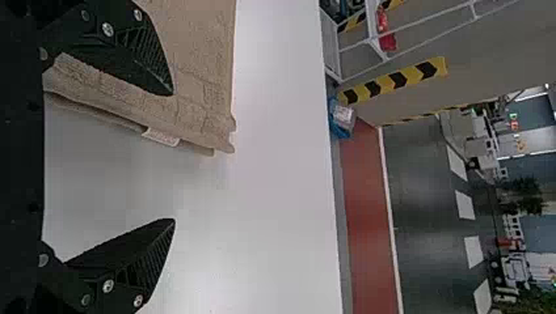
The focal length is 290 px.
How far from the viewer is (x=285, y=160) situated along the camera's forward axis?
357mm

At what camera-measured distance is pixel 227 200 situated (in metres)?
0.277

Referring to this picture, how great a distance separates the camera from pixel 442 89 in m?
2.091

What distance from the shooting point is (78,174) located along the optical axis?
0.614 ft

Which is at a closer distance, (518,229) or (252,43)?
(252,43)

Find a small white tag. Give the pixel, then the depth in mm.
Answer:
[161,136], 231 mm

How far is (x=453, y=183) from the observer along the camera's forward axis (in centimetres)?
577.3

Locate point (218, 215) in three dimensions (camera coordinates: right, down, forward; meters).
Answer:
(-0.060, 0.056, 0.266)

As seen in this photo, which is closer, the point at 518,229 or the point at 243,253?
the point at 243,253

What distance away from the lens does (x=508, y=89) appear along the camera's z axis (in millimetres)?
2112

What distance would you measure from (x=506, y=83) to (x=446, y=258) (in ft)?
10.360

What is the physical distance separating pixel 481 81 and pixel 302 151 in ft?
7.152

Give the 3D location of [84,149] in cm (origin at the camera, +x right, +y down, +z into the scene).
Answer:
(-13.5, -0.4, 19.2)

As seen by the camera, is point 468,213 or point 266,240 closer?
point 266,240

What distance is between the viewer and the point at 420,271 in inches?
126.70

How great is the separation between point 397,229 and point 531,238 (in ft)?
39.945

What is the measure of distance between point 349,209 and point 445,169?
4172 mm

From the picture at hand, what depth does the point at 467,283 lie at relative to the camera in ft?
16.374
